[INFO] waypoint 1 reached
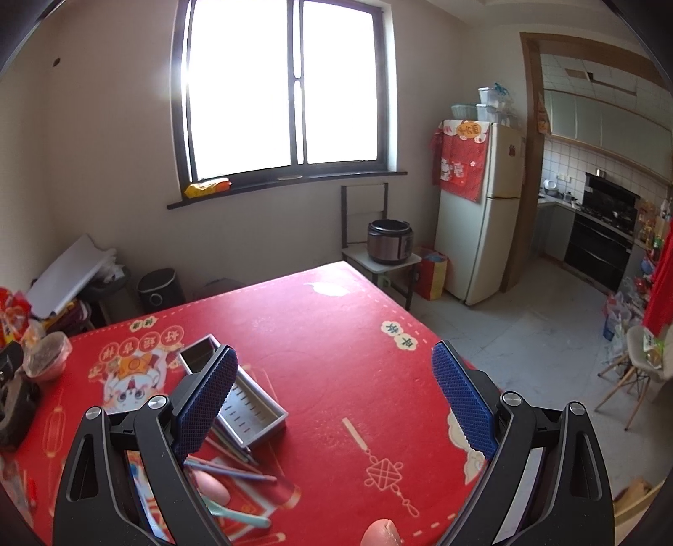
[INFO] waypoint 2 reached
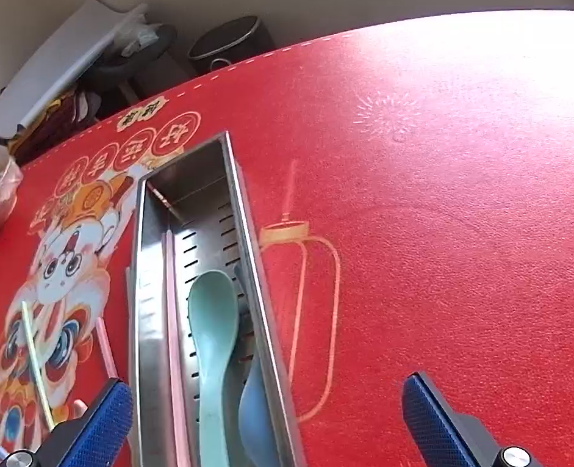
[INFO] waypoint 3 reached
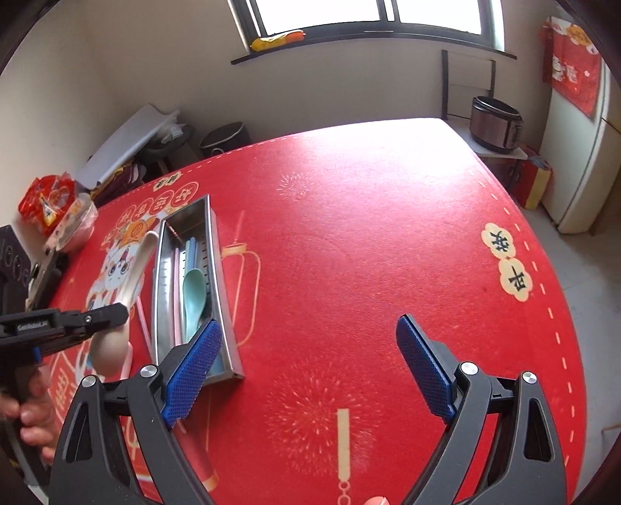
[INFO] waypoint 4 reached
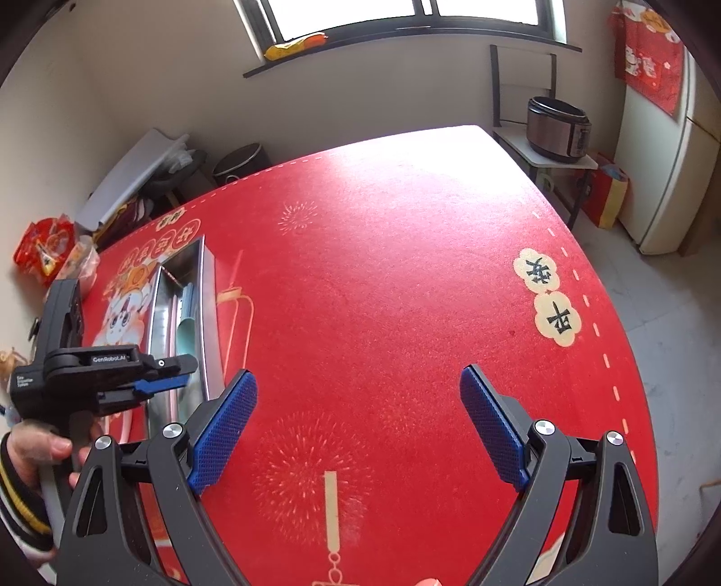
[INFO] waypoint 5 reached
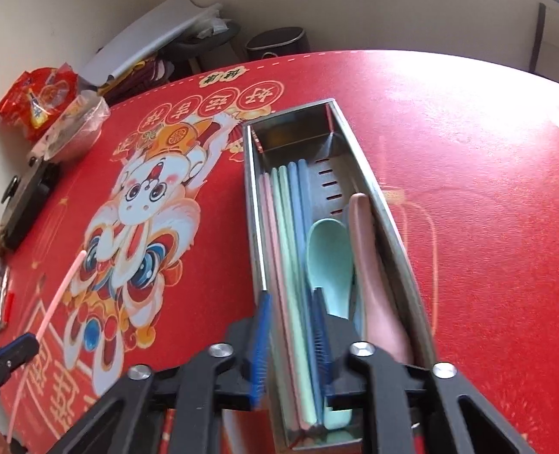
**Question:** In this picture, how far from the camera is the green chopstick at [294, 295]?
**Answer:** 18.9 cm

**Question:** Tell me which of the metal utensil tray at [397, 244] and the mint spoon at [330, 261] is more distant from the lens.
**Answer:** the mint spoon

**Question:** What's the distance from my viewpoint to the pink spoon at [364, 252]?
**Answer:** 17.7 cm

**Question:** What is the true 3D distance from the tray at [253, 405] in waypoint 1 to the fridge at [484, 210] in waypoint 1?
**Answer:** 170.3 cm

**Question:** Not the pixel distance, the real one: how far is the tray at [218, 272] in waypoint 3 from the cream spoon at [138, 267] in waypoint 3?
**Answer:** 10.0 cm

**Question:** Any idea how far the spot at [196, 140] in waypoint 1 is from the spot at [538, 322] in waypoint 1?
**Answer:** 270.7 cm

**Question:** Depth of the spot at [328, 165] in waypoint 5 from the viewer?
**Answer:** 25.1 cm

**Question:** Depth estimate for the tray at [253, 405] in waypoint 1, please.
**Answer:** 42.4 cm

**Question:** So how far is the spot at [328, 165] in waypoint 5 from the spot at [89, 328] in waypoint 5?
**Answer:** 31.9 cm

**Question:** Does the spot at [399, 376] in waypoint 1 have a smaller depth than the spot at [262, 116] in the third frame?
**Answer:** yes

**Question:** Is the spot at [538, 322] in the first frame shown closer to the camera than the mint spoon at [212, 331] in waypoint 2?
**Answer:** no

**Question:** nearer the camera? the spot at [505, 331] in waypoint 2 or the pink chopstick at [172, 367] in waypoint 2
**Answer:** the spot at [505, 331] in waypoint 2

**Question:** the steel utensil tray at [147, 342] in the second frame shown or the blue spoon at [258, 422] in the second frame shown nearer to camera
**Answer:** the blue spoon

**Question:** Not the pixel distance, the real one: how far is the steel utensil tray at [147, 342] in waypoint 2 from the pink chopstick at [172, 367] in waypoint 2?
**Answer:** 2.6 cm

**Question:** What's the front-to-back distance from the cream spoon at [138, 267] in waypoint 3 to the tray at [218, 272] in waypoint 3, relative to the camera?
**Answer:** 8.3 cm

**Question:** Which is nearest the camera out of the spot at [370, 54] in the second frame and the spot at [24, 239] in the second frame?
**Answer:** the spot at [370, 54] in the second frame

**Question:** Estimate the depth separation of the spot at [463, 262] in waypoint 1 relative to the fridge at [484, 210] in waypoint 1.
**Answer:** 29.1 cm

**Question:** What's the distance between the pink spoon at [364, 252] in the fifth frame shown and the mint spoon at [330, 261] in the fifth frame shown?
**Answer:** 2.5 cm

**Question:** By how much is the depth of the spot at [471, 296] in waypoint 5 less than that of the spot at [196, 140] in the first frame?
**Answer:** 100.0 cm

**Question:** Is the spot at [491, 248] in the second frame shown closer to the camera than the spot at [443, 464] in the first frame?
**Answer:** yes

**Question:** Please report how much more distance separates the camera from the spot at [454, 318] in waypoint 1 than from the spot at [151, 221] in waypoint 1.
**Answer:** 61.4 cm

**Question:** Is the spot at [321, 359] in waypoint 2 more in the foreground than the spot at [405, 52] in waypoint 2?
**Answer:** yes

